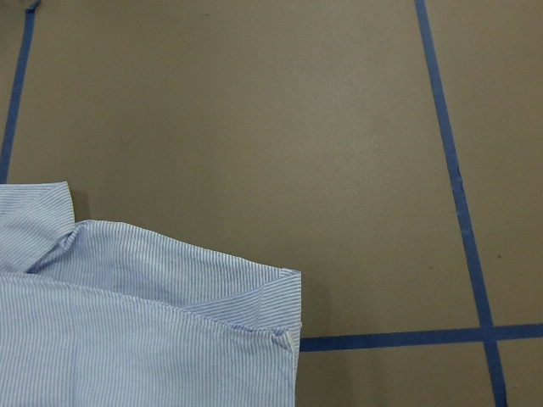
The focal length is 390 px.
In this image, the depth of the spot at (128, 180) is roughly 342mm.
The camera is separated from the spot at (184, 133) by 354mm.
The range from the camera to the spot at (123, 203) is 336mm.
Of the spot at (299, 116) and the spot at (314, 304), the one in front from the camera's view is the spot at (314, 304).
The distance between the lens and the spot at (64, 257) is 316mm.
The real-world distance between the spot at (299, 116) and the spot at (314, 304) is approximately 165mm.
The Euclidean distance from the spot at (184, 133) to the spot at (64, 257) measures 144mm.
